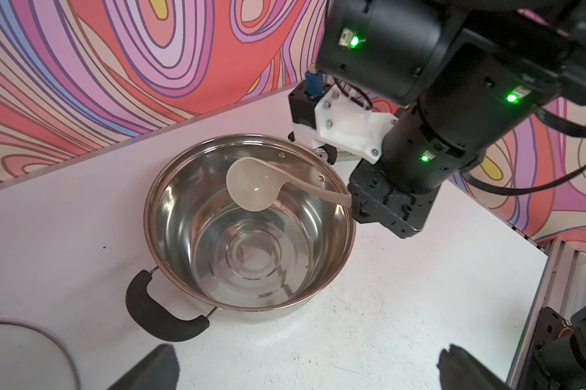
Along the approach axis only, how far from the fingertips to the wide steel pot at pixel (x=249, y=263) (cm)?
Roughly 28.4cm ahead of the tips.
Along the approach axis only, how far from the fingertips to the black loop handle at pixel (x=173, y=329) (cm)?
Roughly 11.3cm ahead of the tips.
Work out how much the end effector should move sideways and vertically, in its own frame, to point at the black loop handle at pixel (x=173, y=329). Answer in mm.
It's 124mm left and 118mm down.
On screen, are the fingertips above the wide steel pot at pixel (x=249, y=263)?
No.
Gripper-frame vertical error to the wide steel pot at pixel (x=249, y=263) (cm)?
The gripper should go 18.1cm down.
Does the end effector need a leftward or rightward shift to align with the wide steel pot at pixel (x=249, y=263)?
Pretty sure it's left.
